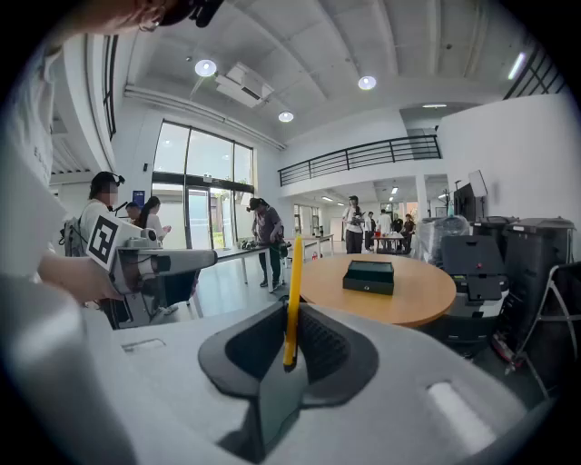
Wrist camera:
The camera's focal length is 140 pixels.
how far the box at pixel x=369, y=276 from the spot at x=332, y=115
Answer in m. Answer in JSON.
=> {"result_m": 6.12}
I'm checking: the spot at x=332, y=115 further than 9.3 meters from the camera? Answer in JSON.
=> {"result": false}
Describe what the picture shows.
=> A fisheye view from a gripper holding a slim yellow object in a bright, high-ceilinged room, with a dark green box on a round wooden table and several people in the background.
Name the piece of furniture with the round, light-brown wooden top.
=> A table.
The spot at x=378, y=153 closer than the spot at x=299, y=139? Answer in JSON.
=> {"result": true}
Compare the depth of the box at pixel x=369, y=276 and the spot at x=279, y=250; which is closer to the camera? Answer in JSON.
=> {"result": "box at pixel x=369, y=276"}
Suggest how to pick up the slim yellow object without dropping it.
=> Grip it firmly around its middle.
